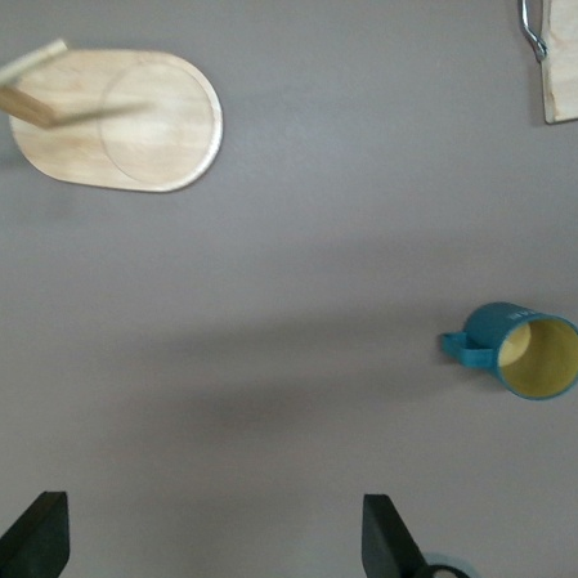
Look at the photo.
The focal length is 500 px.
Projected onto the approach axis, the distance from the fingertips to the rack near (122, 119) comes to 14.3in.
Aiming the tool tip at the rack near (122, 119) without moving forward requires 4.7in to the left and 9.1in up.
